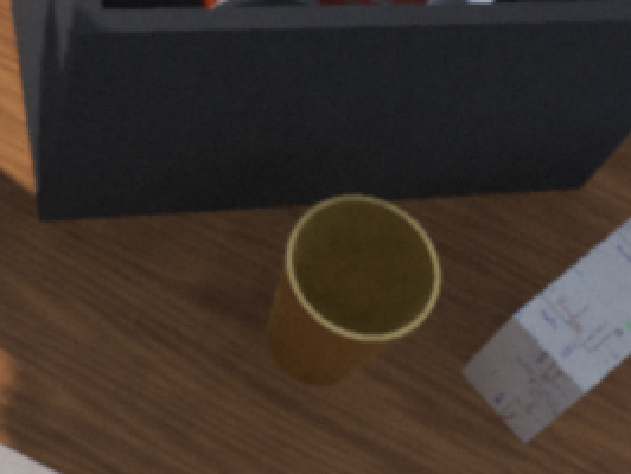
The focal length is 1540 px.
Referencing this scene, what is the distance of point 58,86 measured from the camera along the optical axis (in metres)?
0.864

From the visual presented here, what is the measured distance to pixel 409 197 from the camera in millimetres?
1048

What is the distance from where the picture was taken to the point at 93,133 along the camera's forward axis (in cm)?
88.3

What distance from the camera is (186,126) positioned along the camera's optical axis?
0.896 m

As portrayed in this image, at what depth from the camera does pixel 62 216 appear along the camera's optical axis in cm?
97.5

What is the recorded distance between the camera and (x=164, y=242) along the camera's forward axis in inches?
39.02

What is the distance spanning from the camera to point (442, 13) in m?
0.848

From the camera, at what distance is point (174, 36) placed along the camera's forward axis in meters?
0.804

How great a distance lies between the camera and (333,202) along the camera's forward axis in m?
0.903

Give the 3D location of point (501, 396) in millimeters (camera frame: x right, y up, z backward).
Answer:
(119, -102, -982)
